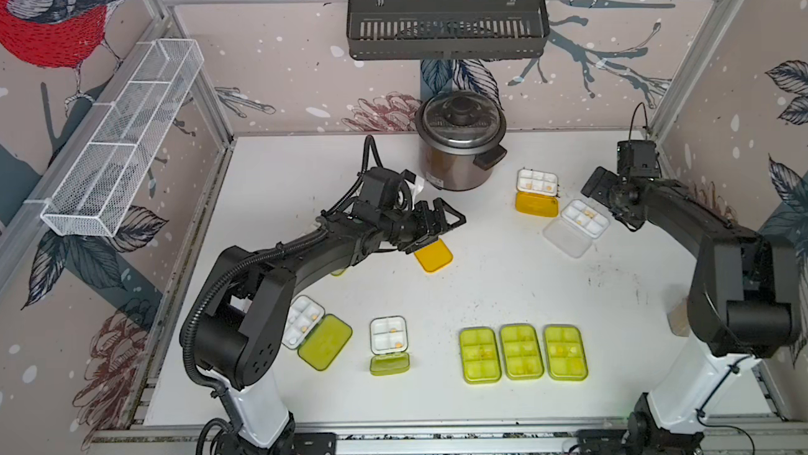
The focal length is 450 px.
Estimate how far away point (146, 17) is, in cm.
95.8
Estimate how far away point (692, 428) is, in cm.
62.7
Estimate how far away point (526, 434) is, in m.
0.78
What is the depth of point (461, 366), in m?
0.84
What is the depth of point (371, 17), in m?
0.96
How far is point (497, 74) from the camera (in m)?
1.16
